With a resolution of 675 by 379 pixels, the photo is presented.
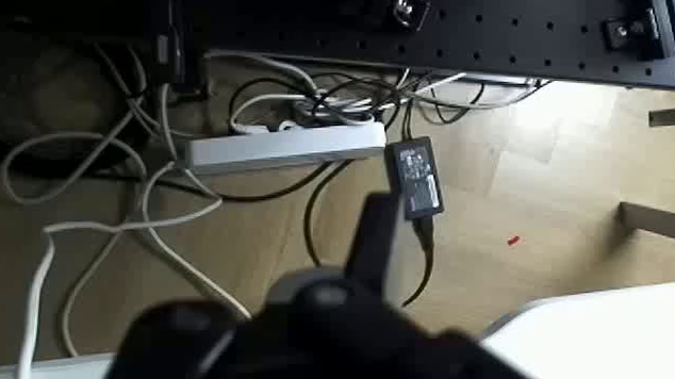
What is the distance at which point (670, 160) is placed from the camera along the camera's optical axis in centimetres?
141.4

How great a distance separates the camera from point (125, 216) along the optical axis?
4.308ft

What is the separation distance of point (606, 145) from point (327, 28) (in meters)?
0.96

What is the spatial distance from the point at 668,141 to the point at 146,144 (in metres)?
0.93

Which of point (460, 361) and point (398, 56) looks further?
point (398, 56)

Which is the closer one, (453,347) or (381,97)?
(453,347)

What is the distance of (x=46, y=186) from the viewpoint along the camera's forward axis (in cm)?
129.8

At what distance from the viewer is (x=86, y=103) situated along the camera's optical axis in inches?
50.96

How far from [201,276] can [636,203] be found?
763 millimetres

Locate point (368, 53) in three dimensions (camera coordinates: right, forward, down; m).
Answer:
(0.024, 0.588, -0.102)

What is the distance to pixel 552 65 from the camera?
0.60m

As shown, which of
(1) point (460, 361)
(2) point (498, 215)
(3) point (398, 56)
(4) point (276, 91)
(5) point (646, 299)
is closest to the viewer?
(1) point (460, 361)

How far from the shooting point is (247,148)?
125.4 cm

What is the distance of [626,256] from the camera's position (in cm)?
142.1

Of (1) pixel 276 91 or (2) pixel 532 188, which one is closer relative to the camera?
(1) pixel 276 91

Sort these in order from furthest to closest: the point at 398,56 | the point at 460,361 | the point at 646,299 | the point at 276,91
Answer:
the point at 276,91 → the point at 646,299 → the point at 398,56 → the point at 460,361

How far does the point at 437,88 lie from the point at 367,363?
1277 mm

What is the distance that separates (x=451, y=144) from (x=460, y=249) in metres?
0.19

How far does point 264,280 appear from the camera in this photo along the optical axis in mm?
1358

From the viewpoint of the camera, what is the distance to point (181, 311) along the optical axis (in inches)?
4.45

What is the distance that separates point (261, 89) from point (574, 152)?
0.57 meters

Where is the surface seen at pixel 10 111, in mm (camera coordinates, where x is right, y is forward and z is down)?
(-488, 1284, -122)

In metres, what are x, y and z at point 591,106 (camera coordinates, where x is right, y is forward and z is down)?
(0.469, 1.392, -0.152)
